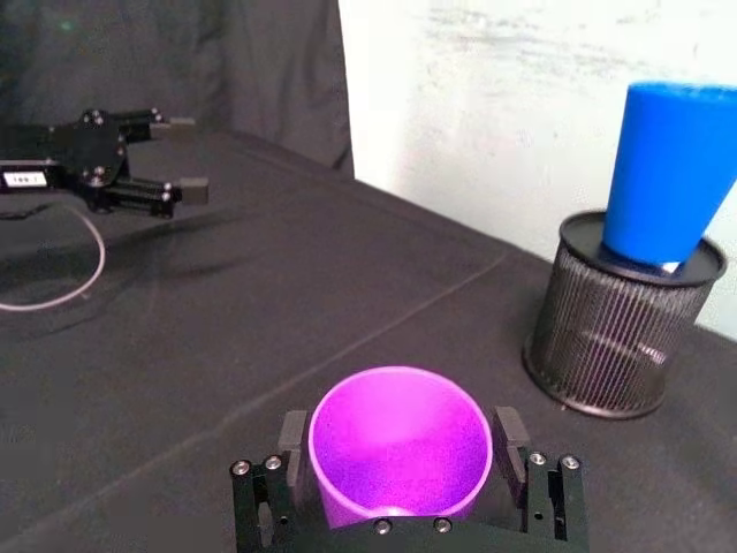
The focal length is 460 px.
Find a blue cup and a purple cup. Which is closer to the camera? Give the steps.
Blue cup: at (676, 156), depth: about 20.4 cm
Purple cup: at (400, 440), depth: about 16.9 cm
Compare the depths: 16.9 < 20.4
Closer to the camera: purple cup
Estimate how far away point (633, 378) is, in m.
0.254
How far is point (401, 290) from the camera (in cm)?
38.1
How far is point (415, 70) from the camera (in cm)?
82.8
